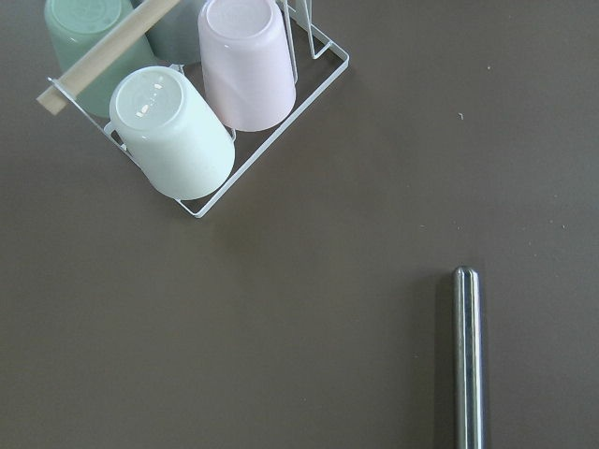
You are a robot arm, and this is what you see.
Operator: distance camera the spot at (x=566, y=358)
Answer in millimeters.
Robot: Roughly 406 mm from the viewpoint.
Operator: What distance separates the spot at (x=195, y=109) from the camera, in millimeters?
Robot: Depth: 286 mm.
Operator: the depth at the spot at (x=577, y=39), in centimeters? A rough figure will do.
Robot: Estimated at 46 cm.
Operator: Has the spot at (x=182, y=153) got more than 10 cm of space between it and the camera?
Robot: Yes
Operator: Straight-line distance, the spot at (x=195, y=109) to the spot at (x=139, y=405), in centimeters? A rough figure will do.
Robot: Approximately 28 cm.
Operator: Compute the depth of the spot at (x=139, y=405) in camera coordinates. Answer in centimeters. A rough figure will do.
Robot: 40 cm, roughly.
